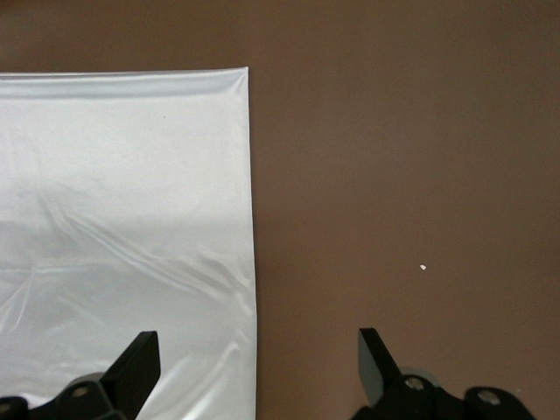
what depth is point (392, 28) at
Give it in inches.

Approximately 22.3 in

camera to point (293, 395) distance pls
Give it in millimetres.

Approximately 636 mm

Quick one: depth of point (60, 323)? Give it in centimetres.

Approximately 63.4 cm

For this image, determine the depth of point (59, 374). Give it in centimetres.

Approximately 64.3 cm

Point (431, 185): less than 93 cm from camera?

Yes

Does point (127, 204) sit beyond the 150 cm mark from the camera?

No

